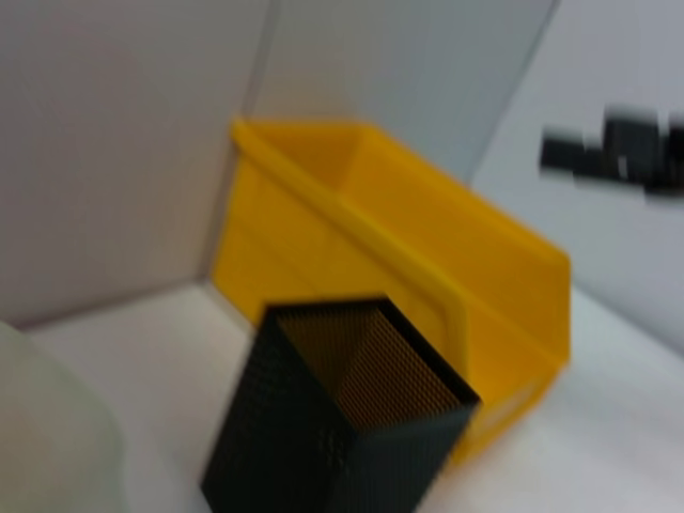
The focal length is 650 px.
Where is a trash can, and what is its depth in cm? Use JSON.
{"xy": [310, 408], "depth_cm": 25.0}
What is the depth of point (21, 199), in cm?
31.7
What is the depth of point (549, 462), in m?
0.443
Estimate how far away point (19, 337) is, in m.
0.289
